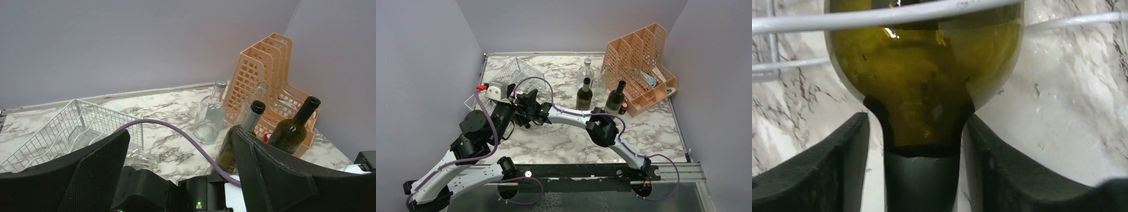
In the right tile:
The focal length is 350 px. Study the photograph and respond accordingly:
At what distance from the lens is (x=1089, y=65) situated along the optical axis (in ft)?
0.554

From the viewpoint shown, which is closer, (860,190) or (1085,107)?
(860,190)

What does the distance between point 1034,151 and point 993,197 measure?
10.2cm

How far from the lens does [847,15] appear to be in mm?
85

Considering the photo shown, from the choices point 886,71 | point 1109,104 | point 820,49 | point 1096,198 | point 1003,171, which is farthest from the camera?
point 820,49

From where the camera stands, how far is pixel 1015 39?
0.379 ft

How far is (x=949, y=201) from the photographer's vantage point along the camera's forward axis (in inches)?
5.00

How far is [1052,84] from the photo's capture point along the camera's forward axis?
175 mm

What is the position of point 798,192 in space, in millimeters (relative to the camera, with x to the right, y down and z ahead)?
(-29, 18, 71)

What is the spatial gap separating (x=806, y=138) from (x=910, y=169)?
0.403ft

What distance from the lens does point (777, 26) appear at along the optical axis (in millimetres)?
80

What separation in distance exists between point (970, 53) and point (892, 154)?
4.5 cm

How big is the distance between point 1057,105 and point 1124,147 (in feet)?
0.120

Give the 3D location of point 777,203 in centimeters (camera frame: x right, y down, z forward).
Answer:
(-2.8, 1.7, 6.1)

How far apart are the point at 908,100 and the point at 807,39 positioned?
129mm

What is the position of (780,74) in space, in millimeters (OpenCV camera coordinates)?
(-103, -20, 219)

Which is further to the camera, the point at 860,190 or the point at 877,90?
the point at 860,190

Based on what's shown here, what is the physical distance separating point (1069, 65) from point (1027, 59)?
2.0 centimetres

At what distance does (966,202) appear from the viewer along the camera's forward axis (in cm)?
19.5

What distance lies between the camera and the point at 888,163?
12.4 cm

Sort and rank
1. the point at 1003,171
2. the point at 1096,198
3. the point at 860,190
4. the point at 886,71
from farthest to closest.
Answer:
1. the point at 860,190
2. the point at 886,71
3. the point at 1003,171
4. the point at 1096,198

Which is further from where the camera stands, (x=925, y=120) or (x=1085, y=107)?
(x=1085, y=107)

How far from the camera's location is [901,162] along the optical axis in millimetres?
120
